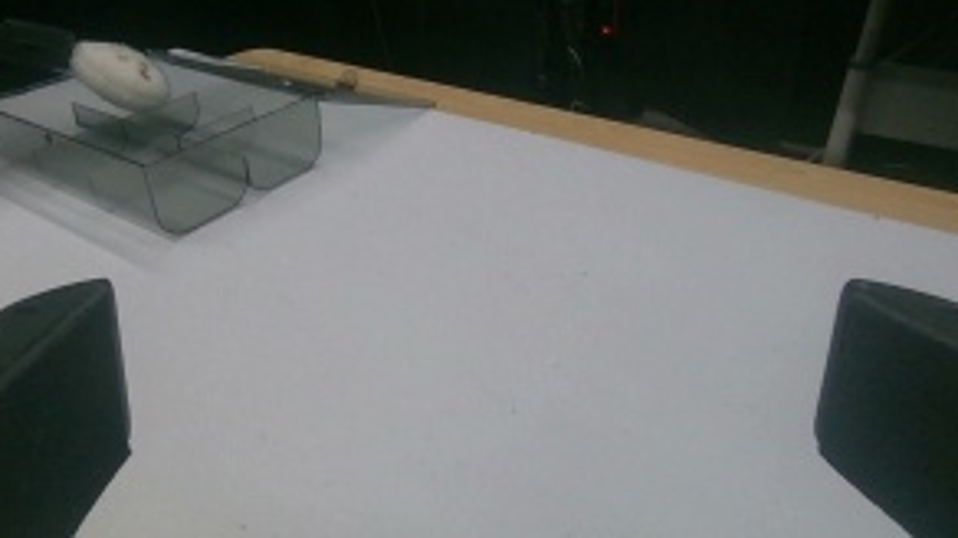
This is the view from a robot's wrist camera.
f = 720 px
**Can you estimate how wide the small white plush toy actually is in cm? No need to be exact. Answer in a sentence.**
To fit around the small white plush toy, the fingers should spread 4 cm.

